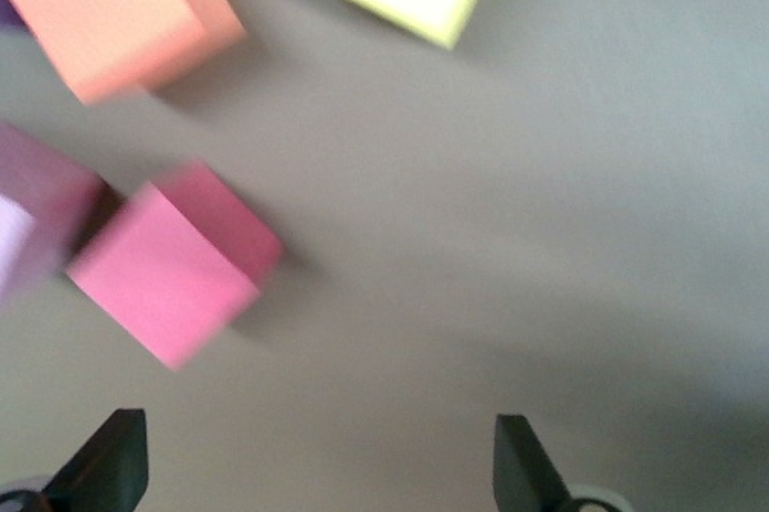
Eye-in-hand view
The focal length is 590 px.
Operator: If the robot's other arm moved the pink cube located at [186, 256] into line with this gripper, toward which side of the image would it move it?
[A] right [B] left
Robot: A
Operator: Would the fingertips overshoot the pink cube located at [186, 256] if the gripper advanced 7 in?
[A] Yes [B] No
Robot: A
